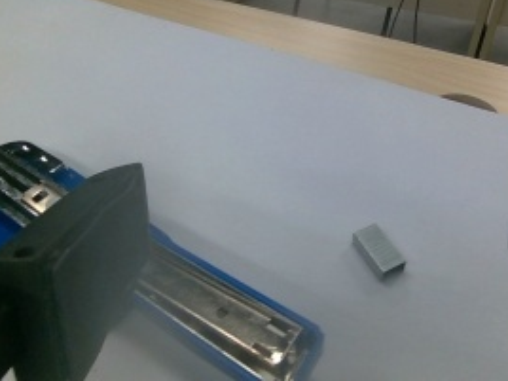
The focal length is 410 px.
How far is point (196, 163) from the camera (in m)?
0.237
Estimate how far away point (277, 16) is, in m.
0.426
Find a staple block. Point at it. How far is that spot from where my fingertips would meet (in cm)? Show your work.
Where the fingertips would meet: pixel (325, 184), depth ≈ 11.2 cm
Staple block: pixel (380, 251), depth ≈ 18.3 cm
Ahead = object depth - fingertip depth = 18.3 - 11.2 = 7.1 cm
Right of the fingertips ≈ 3.0 cm
Down from the fingertips ≈ 3.5 cm
Straight-line distance = √(ahead² + right² + down²) = √(7.1² + 3.0² + 3.5²) = 8.5 cm
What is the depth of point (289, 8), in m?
1.543
